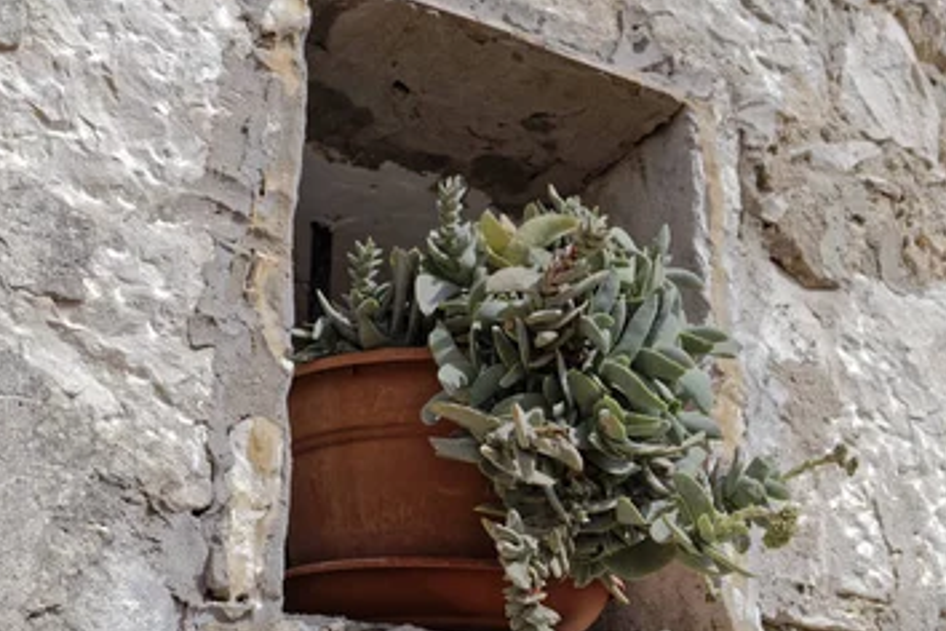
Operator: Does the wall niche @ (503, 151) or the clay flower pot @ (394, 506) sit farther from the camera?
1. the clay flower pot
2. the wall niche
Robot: 2
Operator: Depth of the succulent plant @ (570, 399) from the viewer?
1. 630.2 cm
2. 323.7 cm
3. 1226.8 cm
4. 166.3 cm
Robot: 4
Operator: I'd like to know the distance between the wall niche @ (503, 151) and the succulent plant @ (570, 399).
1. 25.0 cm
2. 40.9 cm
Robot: 2
